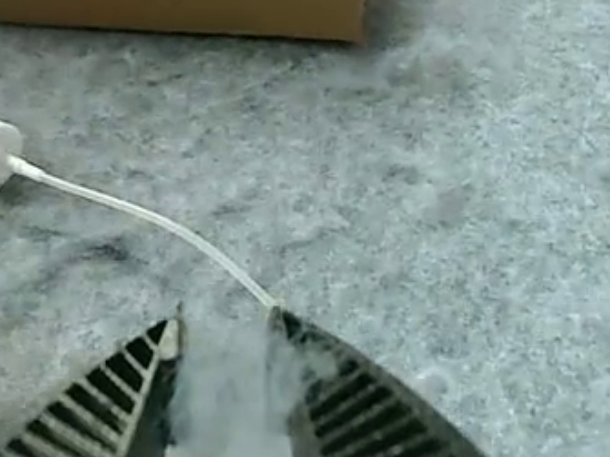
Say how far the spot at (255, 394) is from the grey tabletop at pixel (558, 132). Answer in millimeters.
Somewhere around 205 millimeters.
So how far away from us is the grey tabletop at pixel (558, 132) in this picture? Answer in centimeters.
That's 29.3 centimeters.
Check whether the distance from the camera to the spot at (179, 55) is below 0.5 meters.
Yes
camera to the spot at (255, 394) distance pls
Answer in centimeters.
The camera is 12.0 centimeters from the spot at (255, 394).
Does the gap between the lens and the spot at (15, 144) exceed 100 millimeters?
Yes
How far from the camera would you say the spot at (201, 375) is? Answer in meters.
Looks like 0.122 meters.
